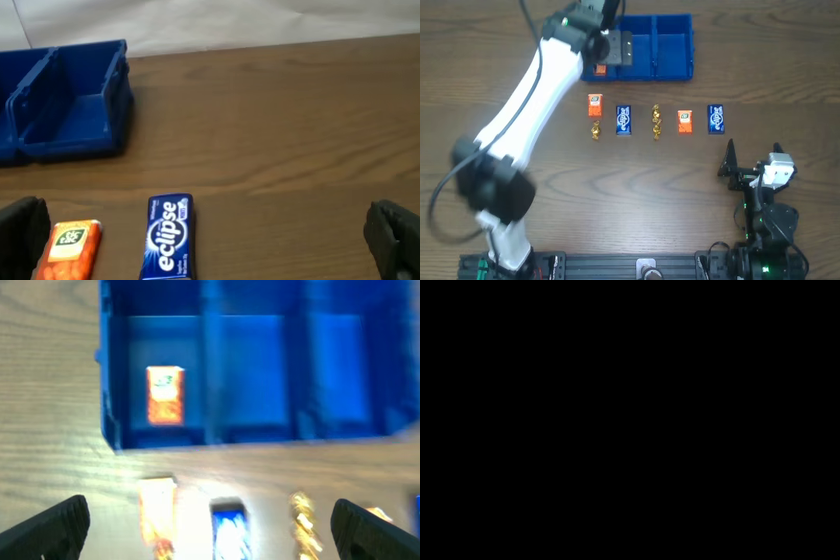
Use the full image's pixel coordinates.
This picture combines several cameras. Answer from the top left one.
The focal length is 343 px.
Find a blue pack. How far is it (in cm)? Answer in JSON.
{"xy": [167, 237], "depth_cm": 25.9}
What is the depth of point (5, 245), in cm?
7.8
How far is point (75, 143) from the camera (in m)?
0.36
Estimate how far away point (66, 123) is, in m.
0.44
